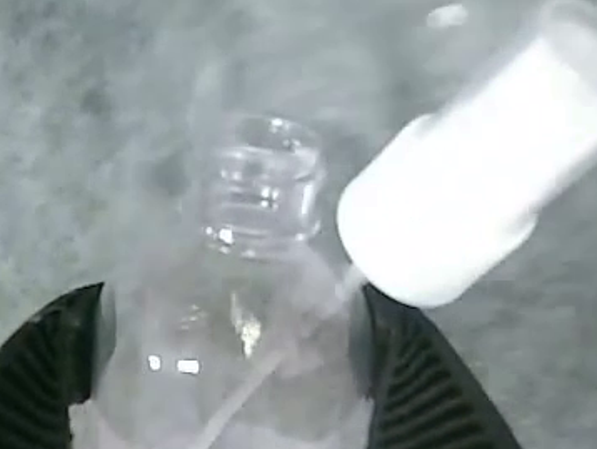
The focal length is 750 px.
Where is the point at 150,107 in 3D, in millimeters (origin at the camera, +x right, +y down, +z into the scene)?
(-23, -18, 114)

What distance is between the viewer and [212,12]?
0.105m

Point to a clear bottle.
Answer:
[255,187]

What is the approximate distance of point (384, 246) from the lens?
116 mm

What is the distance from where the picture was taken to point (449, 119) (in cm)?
11.0

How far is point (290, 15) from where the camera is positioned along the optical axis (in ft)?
0.341

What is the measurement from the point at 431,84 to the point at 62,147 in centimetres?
5.9

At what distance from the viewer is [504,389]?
142 mm

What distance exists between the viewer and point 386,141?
0.376ft

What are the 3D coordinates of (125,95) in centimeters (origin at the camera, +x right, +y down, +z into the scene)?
(-2.6, -2.0, 11.3)

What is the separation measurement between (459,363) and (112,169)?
0.203 ft

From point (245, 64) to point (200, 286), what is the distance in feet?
0.119

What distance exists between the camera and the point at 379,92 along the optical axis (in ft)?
0.359

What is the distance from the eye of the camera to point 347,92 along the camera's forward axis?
11.0 cm

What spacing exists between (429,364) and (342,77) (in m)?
0.044
